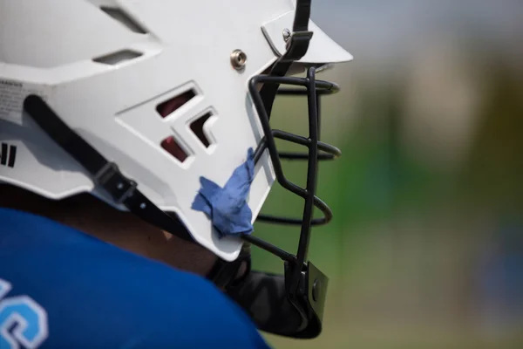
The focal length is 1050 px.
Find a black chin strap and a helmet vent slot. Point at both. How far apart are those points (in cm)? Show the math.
Black chin strap: pixel (102, 168), depth ~ 72.3 cm
Helmet vent slot: pixel (118, 57), depth ~ 74.4 cm
Difference in the image plane ~ 7.9 cm
Depth difference = 74.4 - 72.3 = 2.1 cm
Total distance = sqrt(difference in the image plane**2 + depth difference**2) = sqrt(7.9**2 + 2.1**2) = 8.2 cm
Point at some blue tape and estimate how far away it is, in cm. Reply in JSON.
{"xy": [228, 201], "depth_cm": 76.7}
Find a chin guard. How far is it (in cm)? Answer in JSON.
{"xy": [282, 302], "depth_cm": 94.6}
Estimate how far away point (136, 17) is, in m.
0.741
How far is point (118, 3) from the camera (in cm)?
73.8
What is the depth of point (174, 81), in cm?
74.9
